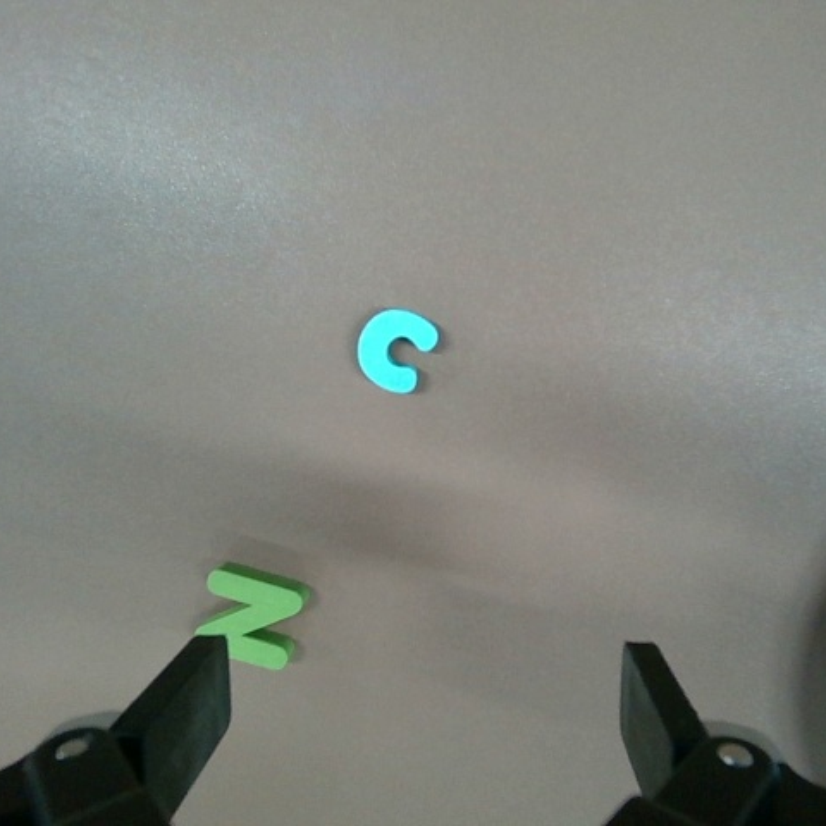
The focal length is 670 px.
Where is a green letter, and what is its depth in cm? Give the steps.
Pixel: (255, 613)
Edges: (238, 660), (262, 572)
Apparent span = √((262 - 238)² + (660 - 572)²) = 91 px
Real span ≈ 3.1 cm
Distance from the camera = focal length · real span / apparent span = 670 · 3.1 / 91 = 22.8 cm
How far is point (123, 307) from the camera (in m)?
0.208
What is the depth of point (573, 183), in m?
0.202
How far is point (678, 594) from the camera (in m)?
0.225
